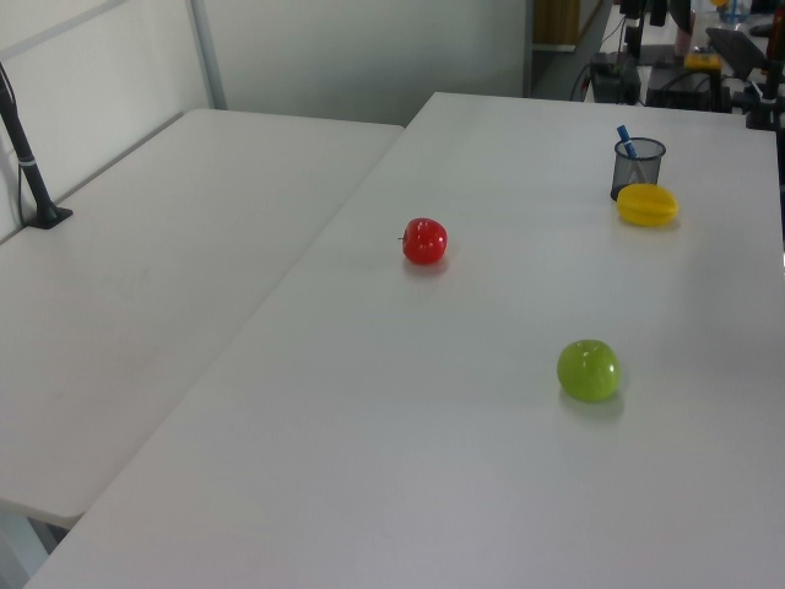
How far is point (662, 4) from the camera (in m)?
1.105
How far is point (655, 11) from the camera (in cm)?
111.6
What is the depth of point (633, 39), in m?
1.057
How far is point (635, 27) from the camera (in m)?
1.046
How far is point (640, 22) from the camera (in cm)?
104.5
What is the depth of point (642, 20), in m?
1.042
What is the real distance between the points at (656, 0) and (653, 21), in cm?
3.0
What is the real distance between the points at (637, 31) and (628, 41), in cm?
1.7
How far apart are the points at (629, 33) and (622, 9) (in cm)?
4.2
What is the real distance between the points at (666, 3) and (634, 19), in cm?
10.2
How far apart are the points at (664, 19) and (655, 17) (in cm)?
1.3
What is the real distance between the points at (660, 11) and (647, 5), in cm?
9.3
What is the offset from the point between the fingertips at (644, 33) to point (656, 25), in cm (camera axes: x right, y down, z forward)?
2.7, -2.2, 2.6
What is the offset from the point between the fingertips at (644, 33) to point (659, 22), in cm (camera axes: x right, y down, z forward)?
3.0, -2.4, 2.2
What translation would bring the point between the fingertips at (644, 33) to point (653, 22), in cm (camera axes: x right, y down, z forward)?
2.2, -2.6, 2.8
